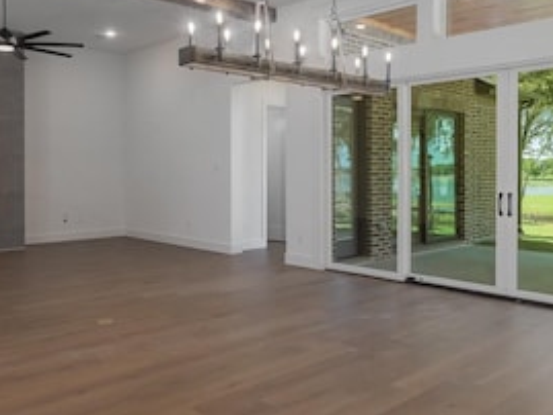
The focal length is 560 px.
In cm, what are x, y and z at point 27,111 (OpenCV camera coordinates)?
(-434, -168, 971)

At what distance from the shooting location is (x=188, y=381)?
362cm

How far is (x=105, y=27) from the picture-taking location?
872 centimetres

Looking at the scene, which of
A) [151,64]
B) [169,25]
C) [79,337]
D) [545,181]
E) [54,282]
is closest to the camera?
[79,337]

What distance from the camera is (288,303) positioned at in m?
5.64

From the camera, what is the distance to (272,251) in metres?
8.97

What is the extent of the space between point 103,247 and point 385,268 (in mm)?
4915

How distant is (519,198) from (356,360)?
2.82m

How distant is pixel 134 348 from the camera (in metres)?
4.25

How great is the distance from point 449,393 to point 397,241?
136 inches

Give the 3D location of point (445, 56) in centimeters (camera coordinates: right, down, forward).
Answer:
(186, -168, 612)

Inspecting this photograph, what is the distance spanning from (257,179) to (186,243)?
168 cm

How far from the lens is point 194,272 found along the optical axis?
728 cm

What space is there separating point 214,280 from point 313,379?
3.25m

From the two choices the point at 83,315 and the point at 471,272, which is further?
the point at 471,272

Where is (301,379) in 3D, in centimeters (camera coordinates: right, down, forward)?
(16, 109, 365)

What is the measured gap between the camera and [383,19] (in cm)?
694

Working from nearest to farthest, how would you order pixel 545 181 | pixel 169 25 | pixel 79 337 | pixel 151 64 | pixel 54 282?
pixel 79 337 → pixel 545 181 → pixel 54 282 → pixel 169 25 → pixel 151 64

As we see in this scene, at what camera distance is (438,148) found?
6.61m

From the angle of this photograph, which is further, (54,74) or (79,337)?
(54,74)

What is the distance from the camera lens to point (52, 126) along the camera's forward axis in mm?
10036

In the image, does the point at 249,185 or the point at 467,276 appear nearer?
the point at 467,276

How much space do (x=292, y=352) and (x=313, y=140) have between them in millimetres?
3848
